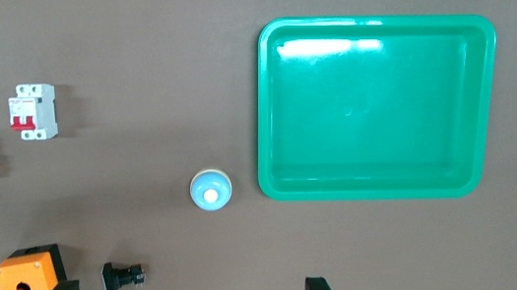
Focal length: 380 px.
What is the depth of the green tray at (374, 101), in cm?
54.6
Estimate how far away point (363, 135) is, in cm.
57.6
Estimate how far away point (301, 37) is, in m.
0.550
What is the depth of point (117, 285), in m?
0.597
